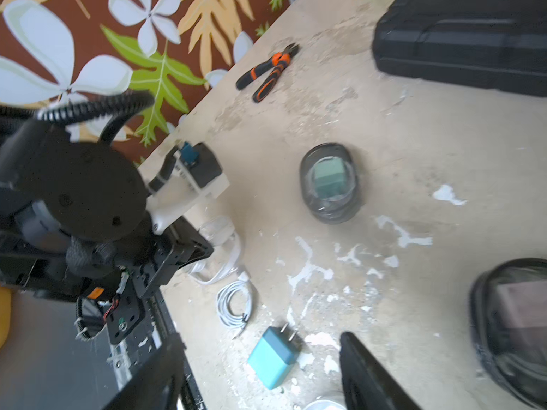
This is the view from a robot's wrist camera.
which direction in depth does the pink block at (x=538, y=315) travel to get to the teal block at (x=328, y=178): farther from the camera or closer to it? farther
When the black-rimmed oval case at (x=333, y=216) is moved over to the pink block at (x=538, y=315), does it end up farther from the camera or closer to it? closer
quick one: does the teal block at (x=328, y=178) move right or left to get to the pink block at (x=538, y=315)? right
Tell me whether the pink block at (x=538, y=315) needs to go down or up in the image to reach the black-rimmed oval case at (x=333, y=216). up
